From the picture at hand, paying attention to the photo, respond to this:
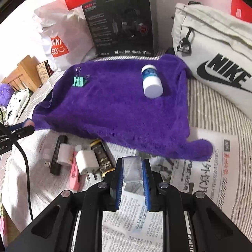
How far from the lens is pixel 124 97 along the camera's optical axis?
242mm

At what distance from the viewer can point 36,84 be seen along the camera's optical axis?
70.5 centimetres

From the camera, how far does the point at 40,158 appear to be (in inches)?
8.19

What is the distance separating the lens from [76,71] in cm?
32.8

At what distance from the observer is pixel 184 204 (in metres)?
0.06

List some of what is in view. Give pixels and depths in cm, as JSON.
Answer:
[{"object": "newspaper", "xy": [198, 174], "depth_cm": 13.9}]

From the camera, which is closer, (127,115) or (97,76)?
(127,115)

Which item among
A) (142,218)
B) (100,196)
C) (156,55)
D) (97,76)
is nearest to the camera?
(100,196)

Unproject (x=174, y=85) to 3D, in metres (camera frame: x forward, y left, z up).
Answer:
(0.231, -0.101, 0.087)

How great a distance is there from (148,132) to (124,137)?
4.8 cm

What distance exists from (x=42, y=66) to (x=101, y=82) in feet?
2.27

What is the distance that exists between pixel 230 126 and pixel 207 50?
6.31 inches

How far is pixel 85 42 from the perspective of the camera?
1.095 feet

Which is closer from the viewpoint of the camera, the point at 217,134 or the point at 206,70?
the point at 217,134

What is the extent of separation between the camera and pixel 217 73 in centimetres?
17.3

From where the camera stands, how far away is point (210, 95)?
0.698ft

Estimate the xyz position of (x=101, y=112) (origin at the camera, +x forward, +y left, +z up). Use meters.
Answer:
(0.232, 0.048, 0.027)

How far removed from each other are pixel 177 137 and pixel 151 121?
65mm
